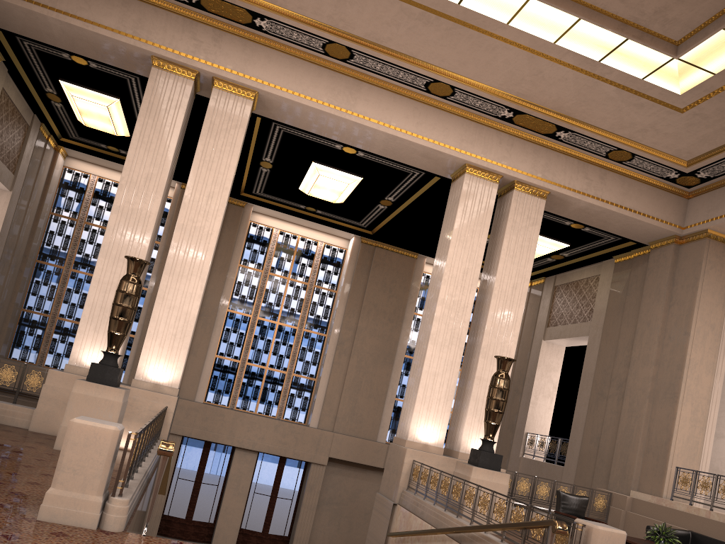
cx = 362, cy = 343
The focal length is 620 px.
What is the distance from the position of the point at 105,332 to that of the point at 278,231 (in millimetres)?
8912

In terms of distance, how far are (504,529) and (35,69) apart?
40.0ft

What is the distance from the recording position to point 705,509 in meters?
10.4

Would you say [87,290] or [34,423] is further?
[87,290]

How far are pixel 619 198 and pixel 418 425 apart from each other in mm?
6060

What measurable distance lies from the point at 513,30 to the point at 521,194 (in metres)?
3.42

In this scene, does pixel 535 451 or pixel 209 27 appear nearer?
pixel 209 27

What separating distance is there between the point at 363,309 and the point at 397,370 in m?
2.05

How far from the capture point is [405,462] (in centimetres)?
1083

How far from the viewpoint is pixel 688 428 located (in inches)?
466

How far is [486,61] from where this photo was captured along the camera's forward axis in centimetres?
1006

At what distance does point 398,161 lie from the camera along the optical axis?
484 inches

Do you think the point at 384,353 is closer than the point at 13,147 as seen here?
No

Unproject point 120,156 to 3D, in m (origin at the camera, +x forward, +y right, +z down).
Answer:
(16.34, -6.35, -4.89)

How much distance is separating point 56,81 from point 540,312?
1314 cm

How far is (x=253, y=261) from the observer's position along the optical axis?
1798 centimetres

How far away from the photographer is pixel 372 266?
1817 centimetres

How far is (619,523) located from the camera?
1189cm

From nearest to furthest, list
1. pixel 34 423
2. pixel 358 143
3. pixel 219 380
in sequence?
pixel 34 423
pixel 358 143
pixel 219 380

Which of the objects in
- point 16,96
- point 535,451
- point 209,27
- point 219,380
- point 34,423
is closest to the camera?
point 34,423

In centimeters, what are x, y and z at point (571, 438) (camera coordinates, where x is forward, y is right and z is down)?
(1484, 498, 226)

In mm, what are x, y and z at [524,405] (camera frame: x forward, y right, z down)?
(17359, 4502, 1721)

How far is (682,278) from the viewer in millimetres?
12545
